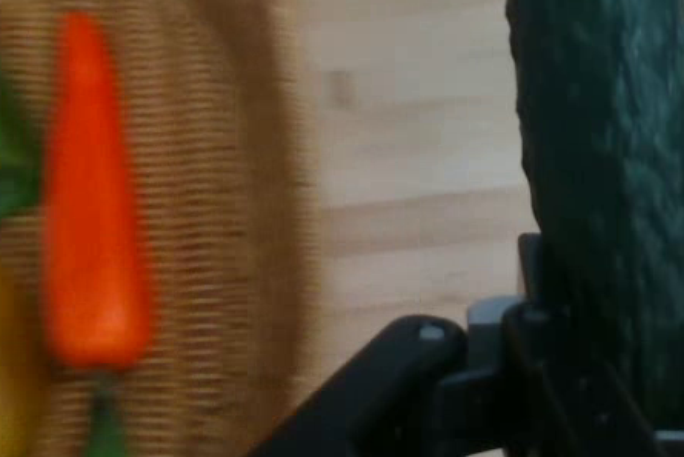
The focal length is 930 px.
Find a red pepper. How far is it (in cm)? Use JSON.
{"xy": [97, 288], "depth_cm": 38.8}
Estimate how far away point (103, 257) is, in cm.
39.4
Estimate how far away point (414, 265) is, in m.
0.43
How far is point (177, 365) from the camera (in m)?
0.41
